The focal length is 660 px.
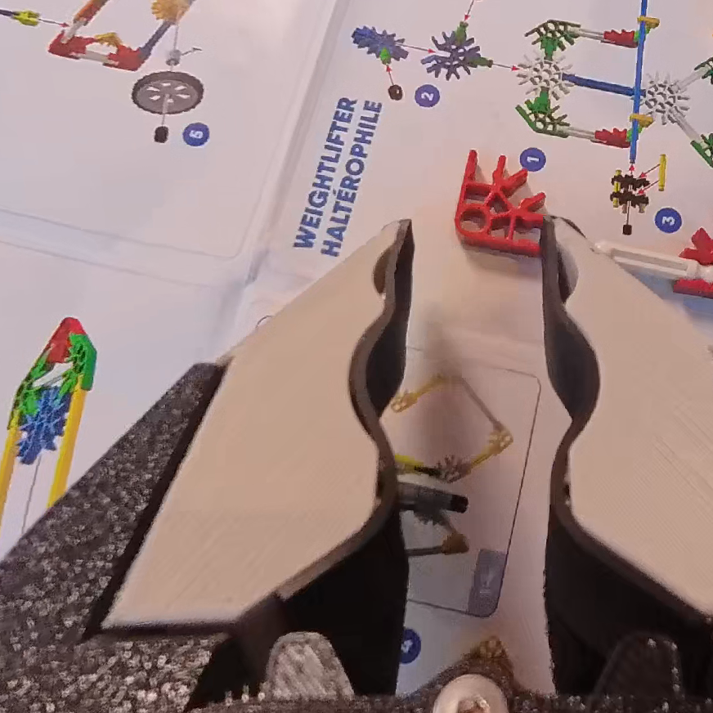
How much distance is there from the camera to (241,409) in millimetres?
93

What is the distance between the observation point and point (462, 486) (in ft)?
0.503

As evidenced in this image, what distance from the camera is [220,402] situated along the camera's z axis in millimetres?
94

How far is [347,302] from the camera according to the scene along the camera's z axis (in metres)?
0.110

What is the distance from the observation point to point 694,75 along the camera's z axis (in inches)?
6.26

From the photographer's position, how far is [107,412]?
172 mm

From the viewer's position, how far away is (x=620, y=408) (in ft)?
0.273

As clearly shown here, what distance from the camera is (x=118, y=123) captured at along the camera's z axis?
0.612ft

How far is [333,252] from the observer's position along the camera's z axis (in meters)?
0.170
